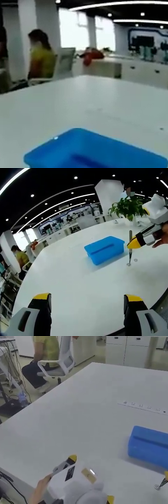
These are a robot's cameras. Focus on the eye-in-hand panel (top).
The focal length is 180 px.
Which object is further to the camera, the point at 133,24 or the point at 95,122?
the point at 133,24

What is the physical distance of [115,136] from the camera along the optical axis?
39.1 centimetres

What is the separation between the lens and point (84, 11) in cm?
590.8

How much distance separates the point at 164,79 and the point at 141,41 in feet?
10.88

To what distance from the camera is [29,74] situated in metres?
2.04

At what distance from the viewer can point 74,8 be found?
553.1 centimetres

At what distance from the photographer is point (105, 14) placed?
624.0 cm

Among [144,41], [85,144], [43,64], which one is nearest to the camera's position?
[85,144]

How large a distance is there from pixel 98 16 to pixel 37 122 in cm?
617.4

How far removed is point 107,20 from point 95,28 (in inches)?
20.87

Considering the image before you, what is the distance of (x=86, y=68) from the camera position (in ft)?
10.55

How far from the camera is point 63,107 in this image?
1.914ft

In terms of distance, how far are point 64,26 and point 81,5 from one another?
3.055ft

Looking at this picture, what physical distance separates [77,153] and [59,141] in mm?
47

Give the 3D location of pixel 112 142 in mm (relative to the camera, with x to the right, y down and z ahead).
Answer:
(45, 88, 268)

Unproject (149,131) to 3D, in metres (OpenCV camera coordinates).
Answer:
(0.168, 0.107, 0.423)

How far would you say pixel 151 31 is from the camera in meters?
5.34

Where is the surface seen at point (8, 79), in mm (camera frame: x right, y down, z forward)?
(-1073, -100, 2491)

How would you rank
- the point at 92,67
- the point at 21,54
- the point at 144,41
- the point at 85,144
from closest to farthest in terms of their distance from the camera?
the point at 85,144
the point at 92,67
the point at 21,54
the point at 144,41

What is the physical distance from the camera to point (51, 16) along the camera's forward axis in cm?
432.5

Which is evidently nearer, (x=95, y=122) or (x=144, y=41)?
(x=95, y=122)

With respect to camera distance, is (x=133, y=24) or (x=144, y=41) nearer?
(x=144, y=41)

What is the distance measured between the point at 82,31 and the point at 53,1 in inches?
68.51
